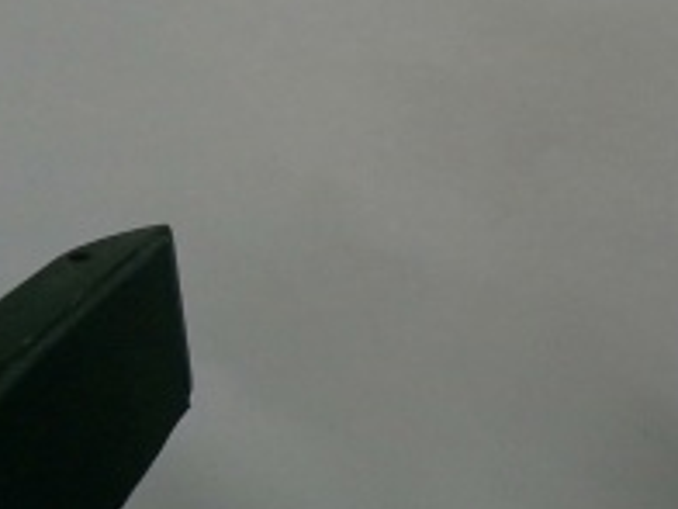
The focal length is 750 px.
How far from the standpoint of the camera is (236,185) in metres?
0.183

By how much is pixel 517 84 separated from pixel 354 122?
4.0 cm

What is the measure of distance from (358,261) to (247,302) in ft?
0.084

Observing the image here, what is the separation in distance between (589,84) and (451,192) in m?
0.042

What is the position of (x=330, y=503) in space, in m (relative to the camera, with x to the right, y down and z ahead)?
(-0.001, 0.047, 0.148)

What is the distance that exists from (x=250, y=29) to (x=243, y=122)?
1.14 inches

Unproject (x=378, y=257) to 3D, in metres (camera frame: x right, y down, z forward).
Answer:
(0.009, 0.001, 0.165)

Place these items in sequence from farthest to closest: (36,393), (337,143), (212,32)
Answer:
(212,32), (337,143), (36,393)

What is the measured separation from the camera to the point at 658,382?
139 mm

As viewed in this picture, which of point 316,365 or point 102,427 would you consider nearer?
point 102,427

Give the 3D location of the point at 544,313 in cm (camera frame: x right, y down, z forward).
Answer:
(4.2, 1.2, 15.0)

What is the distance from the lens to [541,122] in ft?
0.545

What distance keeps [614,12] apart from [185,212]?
0.113 meters

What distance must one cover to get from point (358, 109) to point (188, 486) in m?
0.090

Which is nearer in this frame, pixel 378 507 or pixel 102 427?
pixel 102 427

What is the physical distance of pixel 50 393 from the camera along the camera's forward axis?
7.1 cm

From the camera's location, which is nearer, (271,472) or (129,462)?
(129,462)

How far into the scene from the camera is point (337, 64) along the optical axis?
18.8 centimetres

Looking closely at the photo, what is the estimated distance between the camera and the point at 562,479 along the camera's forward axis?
0.138 metres

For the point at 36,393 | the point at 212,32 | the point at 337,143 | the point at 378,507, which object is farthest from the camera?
the point at 212,32

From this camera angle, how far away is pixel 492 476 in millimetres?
142

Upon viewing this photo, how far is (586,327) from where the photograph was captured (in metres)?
0.147

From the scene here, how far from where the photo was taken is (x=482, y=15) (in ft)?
0.597
